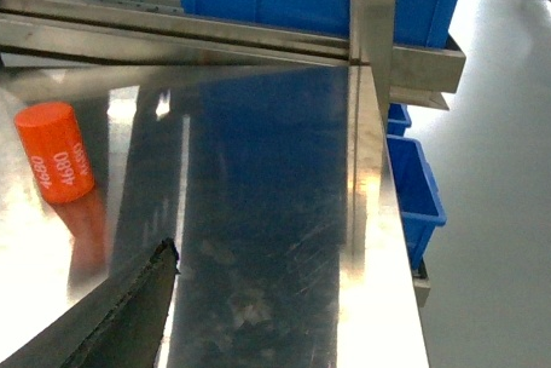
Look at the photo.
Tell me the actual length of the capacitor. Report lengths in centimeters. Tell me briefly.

About 9.6 centimetres, I think.

